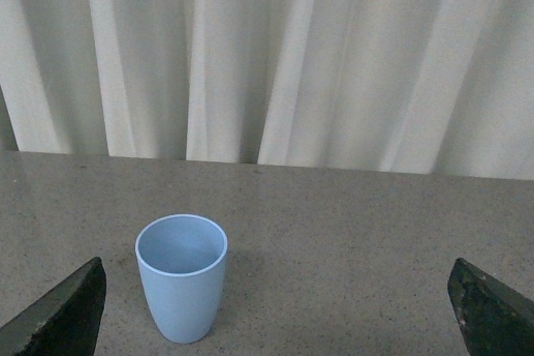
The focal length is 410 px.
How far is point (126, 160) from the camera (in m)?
0.681
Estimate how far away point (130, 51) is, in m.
0.578
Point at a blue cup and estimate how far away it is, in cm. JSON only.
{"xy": [181, 247], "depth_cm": 40.0}
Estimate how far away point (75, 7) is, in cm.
57.2
